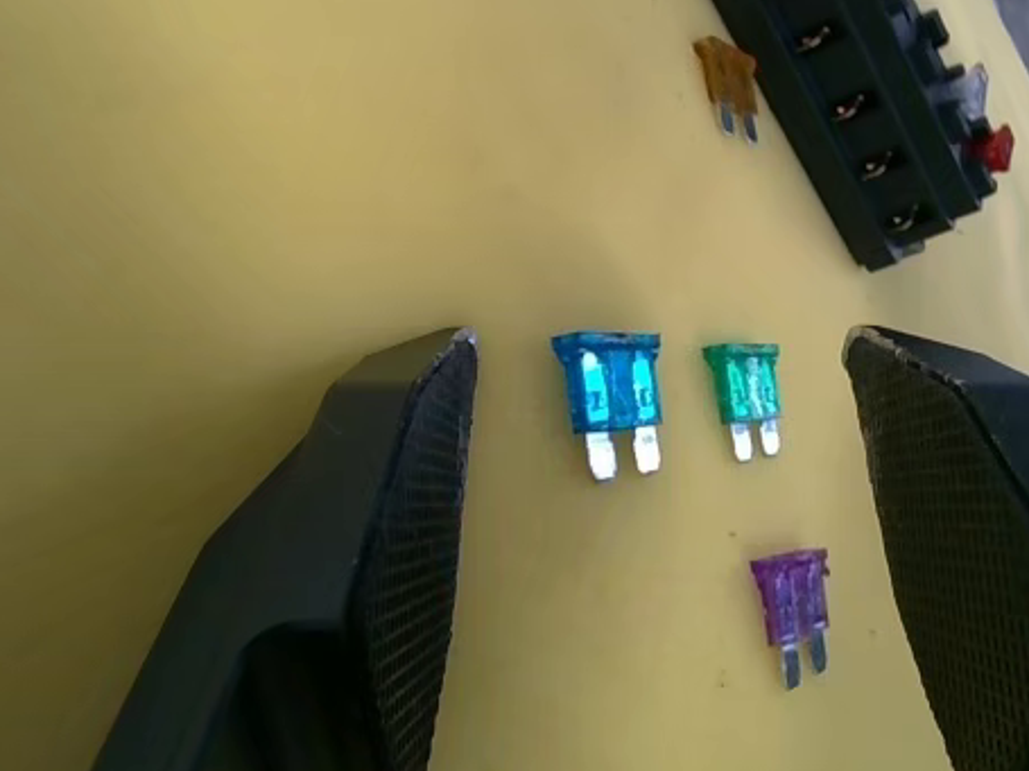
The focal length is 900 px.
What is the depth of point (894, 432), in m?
0.09
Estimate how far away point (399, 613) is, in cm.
6.2
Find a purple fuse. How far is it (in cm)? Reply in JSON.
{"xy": [790, 598], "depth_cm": 13.0}
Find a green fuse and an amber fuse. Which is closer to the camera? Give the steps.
Green fuse: pixel (742, 390), depth ≈ 13.8 cm
Amber fuse: pixel (724, 82), depth ≈ 17.4 cm
Comparison: 13.8 < 17.4
Closer: green fuse
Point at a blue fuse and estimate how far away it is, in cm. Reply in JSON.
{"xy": [607, 390], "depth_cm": 11.3}
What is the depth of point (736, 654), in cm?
11.9
